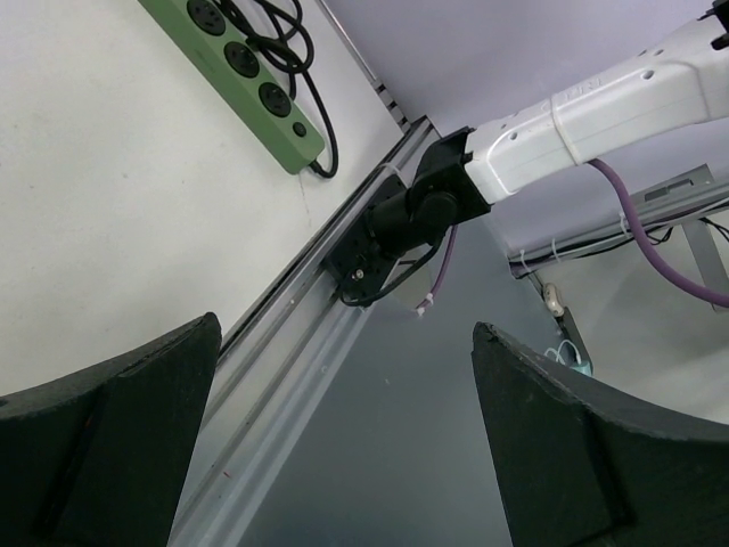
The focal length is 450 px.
[INFO] the green power strip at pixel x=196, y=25 left-right relation to gripper: Left.
[INFO] forward gap from the gripper tips along the gripper's axis to the green power strip: 331 mm.
